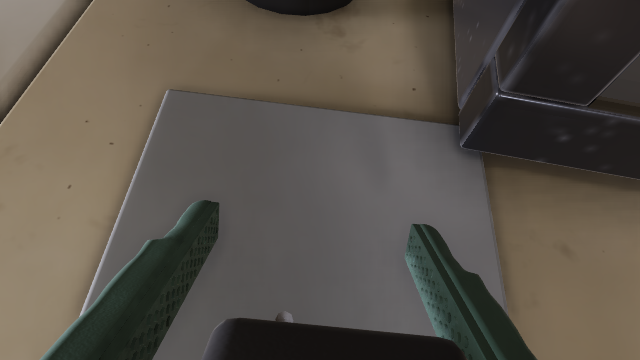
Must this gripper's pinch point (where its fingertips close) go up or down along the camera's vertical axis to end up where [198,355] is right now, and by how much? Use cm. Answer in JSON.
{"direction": "down", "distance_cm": 5.4}

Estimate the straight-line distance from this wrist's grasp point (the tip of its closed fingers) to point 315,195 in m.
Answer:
0.048

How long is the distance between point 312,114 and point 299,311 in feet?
0.391

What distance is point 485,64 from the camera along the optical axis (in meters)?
0.217

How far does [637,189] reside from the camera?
24.7 centimetres

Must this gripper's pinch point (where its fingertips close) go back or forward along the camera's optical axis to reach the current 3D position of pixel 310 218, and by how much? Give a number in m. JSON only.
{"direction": "forward", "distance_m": 0.039}

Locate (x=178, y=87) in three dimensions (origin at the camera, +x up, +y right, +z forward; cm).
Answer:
(6.0, -9.2, 25.5)

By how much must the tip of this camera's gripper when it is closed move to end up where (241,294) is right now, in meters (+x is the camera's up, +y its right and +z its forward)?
(-0.032, -0.034, 0.016)

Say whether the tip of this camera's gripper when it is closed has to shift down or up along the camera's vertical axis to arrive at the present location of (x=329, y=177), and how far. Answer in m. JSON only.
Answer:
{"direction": "up", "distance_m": 0.023}

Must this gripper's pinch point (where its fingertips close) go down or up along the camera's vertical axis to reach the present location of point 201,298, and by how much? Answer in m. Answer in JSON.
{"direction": "down", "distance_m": 0.033}

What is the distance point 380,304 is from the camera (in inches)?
7.34

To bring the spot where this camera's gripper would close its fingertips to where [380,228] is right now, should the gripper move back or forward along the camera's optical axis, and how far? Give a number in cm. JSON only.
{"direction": "forward", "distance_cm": 4.0}

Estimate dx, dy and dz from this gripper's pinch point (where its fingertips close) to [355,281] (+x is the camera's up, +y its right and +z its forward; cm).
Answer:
(-2.8, 2.0, 2.4)

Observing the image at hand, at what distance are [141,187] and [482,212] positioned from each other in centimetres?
18.6

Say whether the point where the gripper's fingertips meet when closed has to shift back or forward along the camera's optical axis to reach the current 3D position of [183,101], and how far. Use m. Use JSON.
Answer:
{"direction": "forward", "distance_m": 0.072}

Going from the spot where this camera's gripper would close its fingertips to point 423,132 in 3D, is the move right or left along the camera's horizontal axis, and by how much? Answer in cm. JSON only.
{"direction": "right", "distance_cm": 6.7}

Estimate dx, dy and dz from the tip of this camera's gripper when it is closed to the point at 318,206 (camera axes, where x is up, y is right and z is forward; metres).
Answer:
(0.007, 0.002, 0.043)

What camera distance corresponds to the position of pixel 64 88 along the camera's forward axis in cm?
24.6

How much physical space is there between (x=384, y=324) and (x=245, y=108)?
0.147 meters

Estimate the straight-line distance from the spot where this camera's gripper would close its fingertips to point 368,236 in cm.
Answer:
4.7
